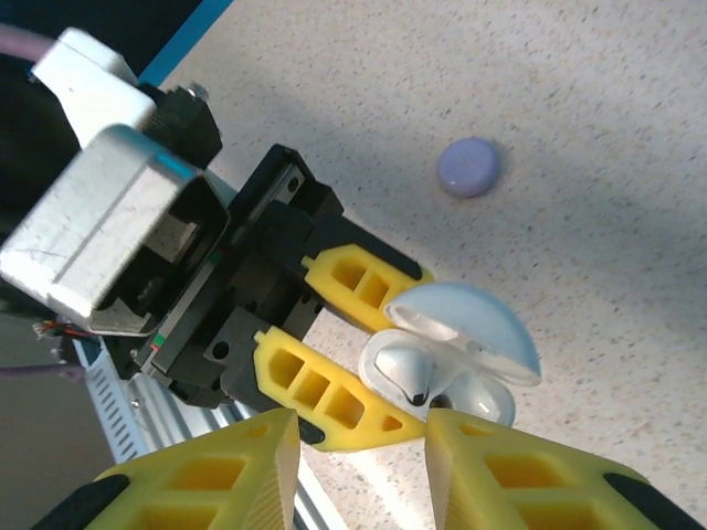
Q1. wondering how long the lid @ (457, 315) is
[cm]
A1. 4cm

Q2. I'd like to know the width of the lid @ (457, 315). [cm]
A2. 2cm

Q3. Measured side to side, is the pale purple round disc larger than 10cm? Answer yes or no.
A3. No

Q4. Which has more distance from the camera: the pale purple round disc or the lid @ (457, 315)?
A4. The pale purple round disc

